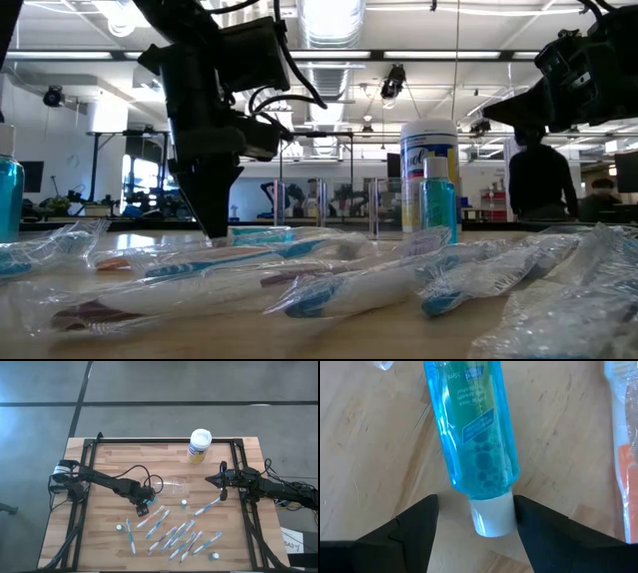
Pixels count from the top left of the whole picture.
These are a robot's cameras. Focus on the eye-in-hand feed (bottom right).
> Still short of the wrapped toothbrush seen at (627, 454) after the jaws advance 1cm straight ahead?
Yes
> in my own camera frame should I move up or down so I'm pointing straight at the wrapped toothbrush seen at (627, 454)
Up
> In 3D, how far are the fingertips from the blue tube seen at (475, 438)?
4cm
